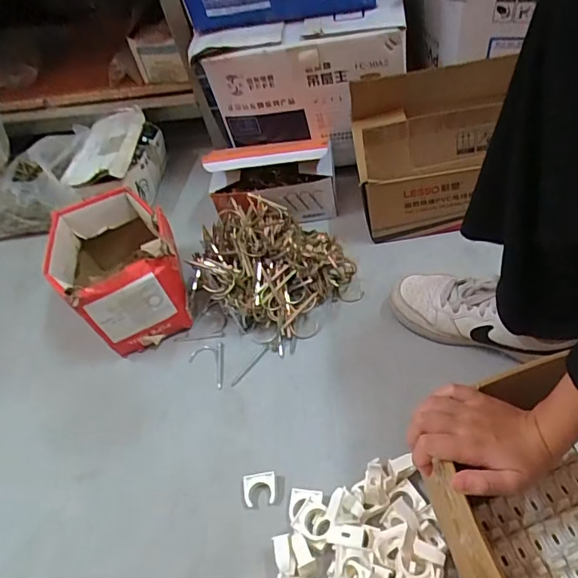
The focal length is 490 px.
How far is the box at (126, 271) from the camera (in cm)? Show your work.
Edges: (87, 198), (145, 348)
Actual size ≈ 21.9 cm
Size in the image = sqrt((145 - 87)^2 + (348 - 198)^2) = 161 px
Distance = focal length * actual size / size in the image = 490 * 21.9 / 161 = 66.7 cm
